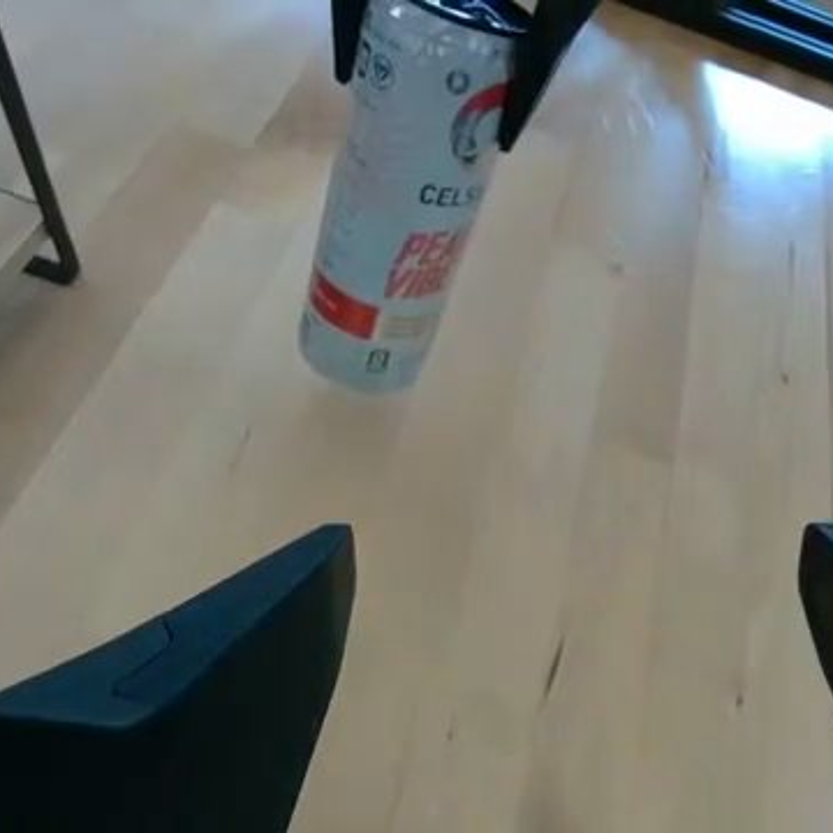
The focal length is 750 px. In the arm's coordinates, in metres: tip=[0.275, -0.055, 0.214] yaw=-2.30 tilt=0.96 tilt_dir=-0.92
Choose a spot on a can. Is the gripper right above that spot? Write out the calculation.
Can: pixel (415, 160)
Going straight down, the gripper lands at: (378, 779)
Offset right in the image ≈ -0.023 m (measured in the arm's xy plane; from this camera angle, the point appears right of the landing spot)
Offset up in the image ≈ 0.174 m
Image right, in the arm's axes = (cos(yaw), sin(yaw)) = (cos(-2.30), sin(-2.30)) = (-0.666, -0.746)
Image up, in the arm's axes = (-sin(yaw), cos(yaw)) = (0.746, -0.666)
Move = offset right × image right + offset up × image up = -0.023 × (-0.666, -0.746) + 0.174 × (0.746, -0.666) = (0.145, -0.099) m
Goal = tip + move = (0.275, -0.055) + (0.145, -0.099) = (0.420, -0.154) m
Length of the move = √(0.145² + (-0.099)²) = 0.176 m
Lined up (within 0.02 m)? 0.176 ≥ 0.02, so no
